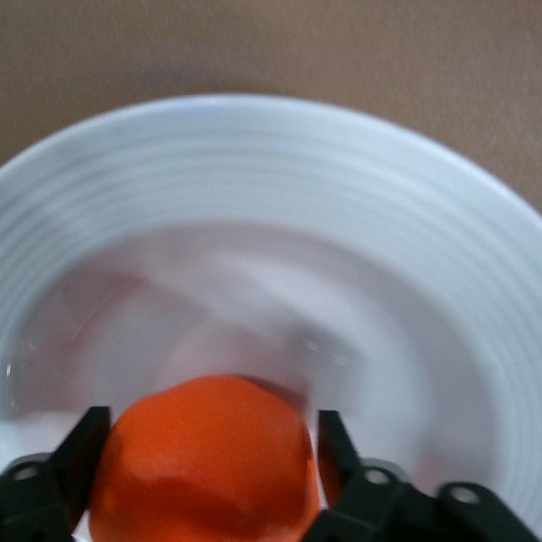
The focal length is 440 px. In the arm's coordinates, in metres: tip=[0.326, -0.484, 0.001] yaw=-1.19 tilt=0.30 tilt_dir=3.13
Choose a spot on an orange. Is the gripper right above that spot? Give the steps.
Orange: pixel (203, 462)
Going straight down, the gripper lands at: (214, 440)
Gap right in the picture: about 0.005 m (measured in the arm's xy plane; from this camera angle, the point appears left of the landing spot)
Gap up in the picture: about 0.028 m (measured in the arm's xy plane; from this camera angle, the point appears below the landing spot)
Picture right, in the arm's axes = (cos(yaw), sin(yaw)) = (cos(-1.19), sin(-1.19)) = (0.372, -0.928)
Picture up, in the arm's axes = (-sin(yaw), cos(yaw)) = (0.928, 0.372)
Move = gap right * picture right + gap up * picture up = 0.005 * (0.372, -0.928) + 0.028 * (0.928, 0.372) = (0.028, 0.006) m
Target = tip + move = (0.326, -0.484) + (0.028, 0.006) = (0.354, -0.478) m
Length of the move = sqrt(0.028^2 + 0.006^2) = 0.029 m
Lined up (within 0.02 m)? 0.029 >= 0.02, so no
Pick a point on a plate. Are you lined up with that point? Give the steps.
Plate: pixel (248, 169)
Going straight down, the gripper lands at: (214, 440)
Gap right in the picture: about 0.015 m
Gap up in the picture: about 0.102 m
Picture right, in the arm's axes = (cos(yaw), sin(yaw)) = (cos(-1.19), sin(-1.19)) = (0.372, -0.928)
Picture up, in the arm's axes = (-sin(yaw), cos(yaw)) = (0.928, 0.372)
Move = gap right * picture right + gap up * picture up = 0.015 * (0.372, -0.928) + 0.102 * (0.928, 0.372) = (0.100, 0.024) m
Target = tip + move = (0.326, -0.484) + (0.100, 0.024) = (0.426, -0.460) m
Length of the move = sqrt(0.100^2 + 0.024^2) = 0.103 m
Lined up (within 0.02 m)? 0.103 >= 0.02, so no
